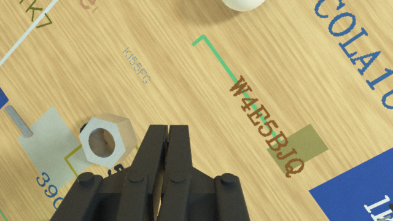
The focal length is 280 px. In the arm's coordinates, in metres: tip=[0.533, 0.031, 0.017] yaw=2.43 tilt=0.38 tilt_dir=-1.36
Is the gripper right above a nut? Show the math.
Nut: pixel (99, 144)
Going straight down, the gripper lands at: (215, 108)
Error right in the image ~ -0.099 m
Error up in the image ~ -0.037 m
Image right, in the arm's axes = (cos(yaw), sin(yaw)) = (cos(2.43), sin(2.43)) = (-0.757, 0.653)
Image up, in the arm's axes = (-sin(yaw), cos(yaw)) = (-0.653, -0.757)
Move = error right * image right + error up * image up = -0.099 * (-0.757, 0.653) + (-0.037) * (-0.653, -0.757) = (0.099, -0.037) m
Goal = tip + move = (0.533, 0.031) + (0.099, -0.037) = (0.632, -0.006) m
Distance to move = sqrt(0.099**2 + (-0.037)**2) = 0.106 m
Lined up (within 0.02 m)? 0.106 >= 0.02, so no
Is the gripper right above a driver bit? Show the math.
Driver bit: pixel (18, 121)
Going straight down, the gripper lands at: (215, 108)
Error right in the image ~ -0.190 m
Error up in the image ~ -0.024 m
Image right, in the arm's axes = (cos(yaw), sin(yaw)) = (cos(2.43), sin(2.43)) = (-0.757, 0.653)
Image up, in the arm's axes = (-sin(yaw), cos(yaw)) = (-0.653, -0.757)
Move = error right * image right + error up * image up = -0.190 * (-0.757, 0.653) + (-0.024) * (-0.653, -0.757) = (0.160, -0.106) m
Goal = tip + move = (0.533, 0.031) + (0.160, -0.106) = (0.693, -0.075) m
Distance to move = sqrt(0.160**2 + (-0.106)**2) = 0.192 m
Lined up (within 0.02 m)? 0.192 >= 0.02, so no
